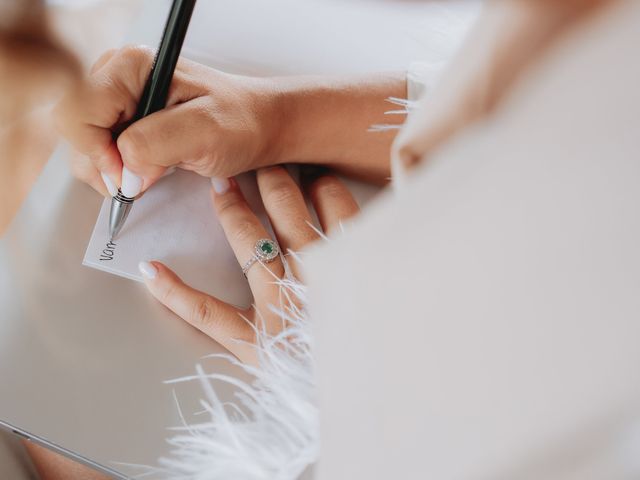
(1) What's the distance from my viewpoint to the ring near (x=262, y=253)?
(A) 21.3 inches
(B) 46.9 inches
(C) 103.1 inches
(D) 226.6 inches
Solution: (A)
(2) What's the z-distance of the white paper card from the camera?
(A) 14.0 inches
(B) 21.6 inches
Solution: (B)
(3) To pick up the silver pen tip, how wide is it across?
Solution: 0.4 inches
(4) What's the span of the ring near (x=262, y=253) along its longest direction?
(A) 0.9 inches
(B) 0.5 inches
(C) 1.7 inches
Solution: (A)
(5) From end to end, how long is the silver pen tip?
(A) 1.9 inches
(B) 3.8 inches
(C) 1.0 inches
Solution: (C)
